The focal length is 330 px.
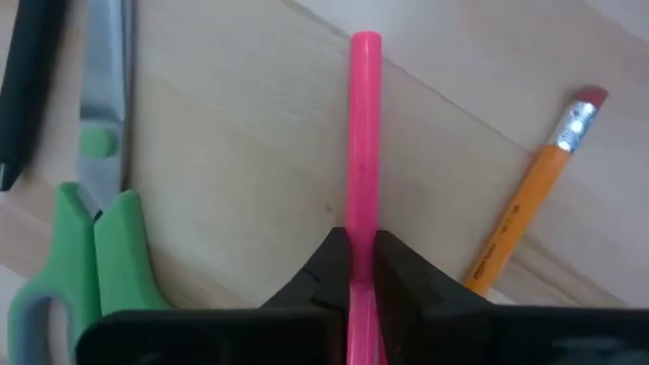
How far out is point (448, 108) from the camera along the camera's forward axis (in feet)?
0.322

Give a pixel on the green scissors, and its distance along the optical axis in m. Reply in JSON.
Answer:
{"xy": [96, 233], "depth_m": 0.101}

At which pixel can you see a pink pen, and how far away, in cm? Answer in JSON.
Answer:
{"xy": [364, 143], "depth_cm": 9.7}

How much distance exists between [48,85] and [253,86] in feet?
0.208

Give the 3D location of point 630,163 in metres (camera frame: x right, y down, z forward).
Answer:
(0.093, -0.006, 0.099)

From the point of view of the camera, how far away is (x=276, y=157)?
0.101 meters

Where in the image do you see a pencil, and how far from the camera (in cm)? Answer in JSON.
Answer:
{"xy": [532, 198], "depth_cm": 9.6}

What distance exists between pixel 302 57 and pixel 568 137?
81mm

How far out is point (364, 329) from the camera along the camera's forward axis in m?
0.101

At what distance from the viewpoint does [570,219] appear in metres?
0.101

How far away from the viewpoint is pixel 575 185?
10.0 centimetres

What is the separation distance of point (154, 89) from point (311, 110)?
1.90 inches

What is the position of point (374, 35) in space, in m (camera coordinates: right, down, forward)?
(0.015, -0.043, 0.095)

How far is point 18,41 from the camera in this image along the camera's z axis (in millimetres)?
94

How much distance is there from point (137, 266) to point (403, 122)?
9.4cm

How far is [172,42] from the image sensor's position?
0.098 meters

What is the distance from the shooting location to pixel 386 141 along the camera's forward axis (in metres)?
0.100
